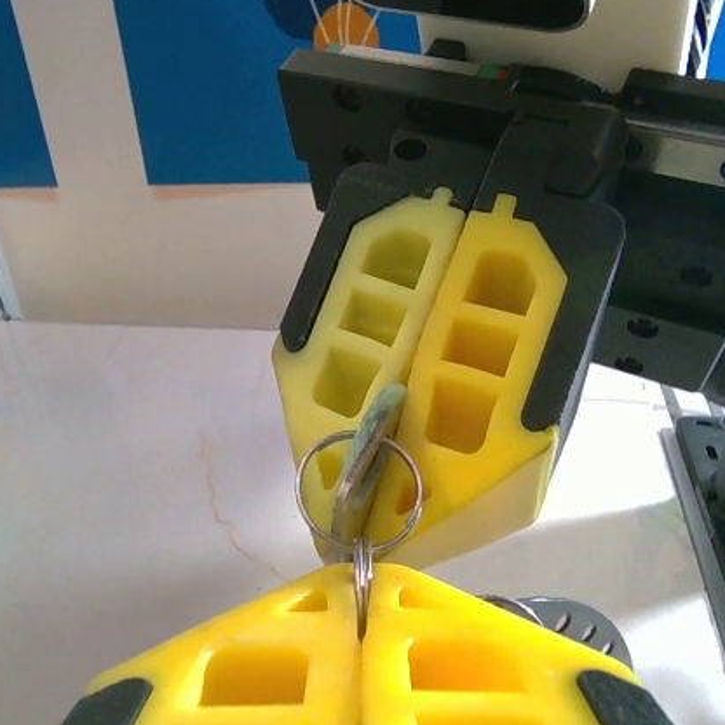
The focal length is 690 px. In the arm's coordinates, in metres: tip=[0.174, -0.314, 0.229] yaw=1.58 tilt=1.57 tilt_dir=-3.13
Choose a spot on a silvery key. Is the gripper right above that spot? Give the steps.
Silvery key: pixel (372, 438)
Spot straight below the gripper: below the picture
Offset right in the picture: about 0.002 m
Offset up in the picture: about 0.023 m
Picture right, in the arm's axes = (cos(yaw), sin(yaw)) = (cos(1.58), sin(1.58)) = (-0.009, 1.000)
Picture up, in the arm's axes = (-sin(yaw), cos(yaw)) = (-1.000, -0.009)
Move = offset right * picture right + offset up * picture up = 0.002 * (-0.009, 1.000) + 0.023 * (-1.000, -0.009) = (-0.023, 0.002) m
Target = tip + move = (0.174, -0.314) + (-0.023, 0.002) = (0.151, -0.312) m
Distance to move = sqrt((-0.023)^2 + 0.002^2) = 0.023 m
Lined up (within 0.02 m)? 0.023 >= 0.02, so no
